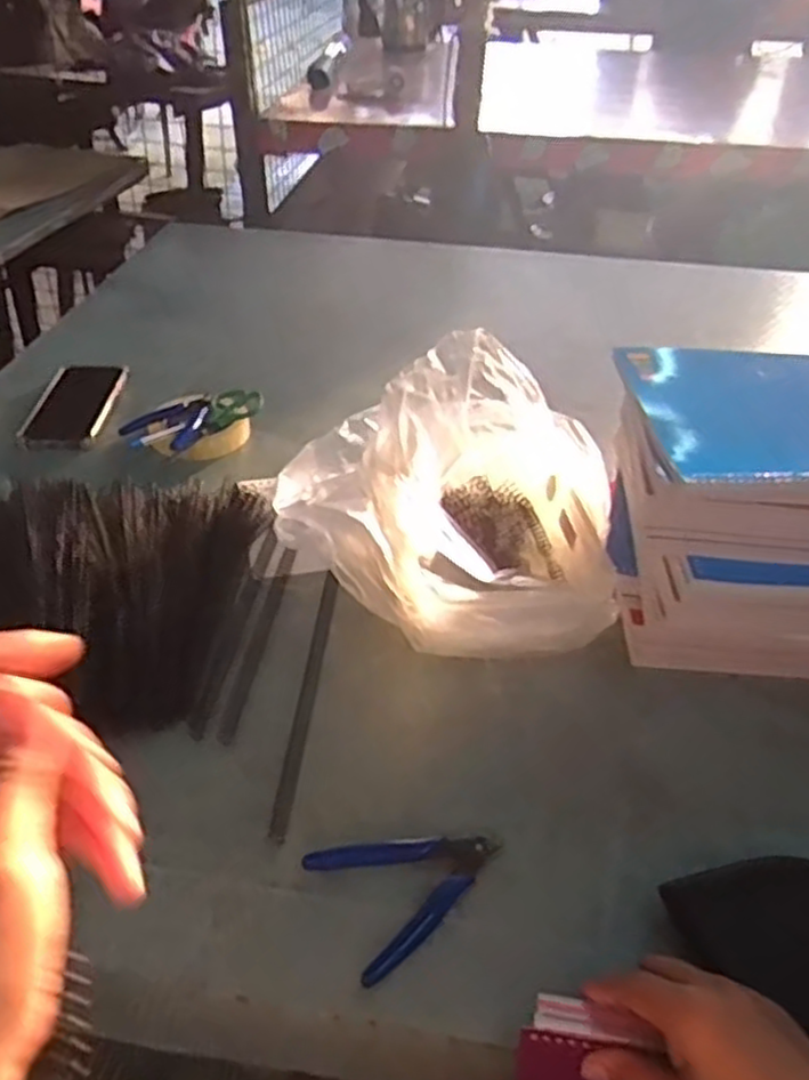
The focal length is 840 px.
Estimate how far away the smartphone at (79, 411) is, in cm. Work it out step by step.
Edges: (19, 438), (128, 368)
Actual span parallel to the image plane ≈ 14.3 cm
Apparent span = √((128 - 19)² + (438 - 368)²) = 130 px
Distance from the camera = focal length × actual span / apparent span = 840 × 14.3 / 130 = 92.4 cm
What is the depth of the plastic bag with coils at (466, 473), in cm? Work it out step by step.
Edges: (358, 412), (590, 643)
Actual span parallel to the image plane ≈ 28.1 cm
Apparent span = √((590 - 358)² + (643 - 412)²) = 327 px
Distance from the camera = focal length × actual span / apparent span = 840 × 28.1 / 327 = 72.2 cm
